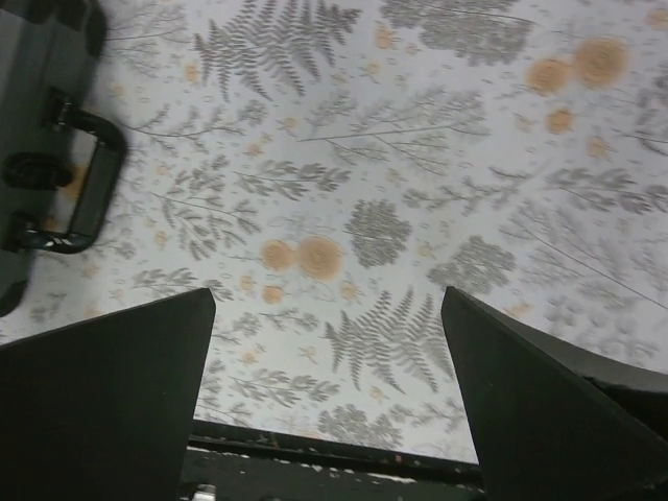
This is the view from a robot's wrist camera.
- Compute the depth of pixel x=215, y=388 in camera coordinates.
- 0.414 m
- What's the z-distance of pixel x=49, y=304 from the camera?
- 0.434 m
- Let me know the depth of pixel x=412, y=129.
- 0.362 m
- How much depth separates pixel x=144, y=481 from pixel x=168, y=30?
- 0.286 m
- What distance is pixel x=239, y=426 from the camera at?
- 0.413 m
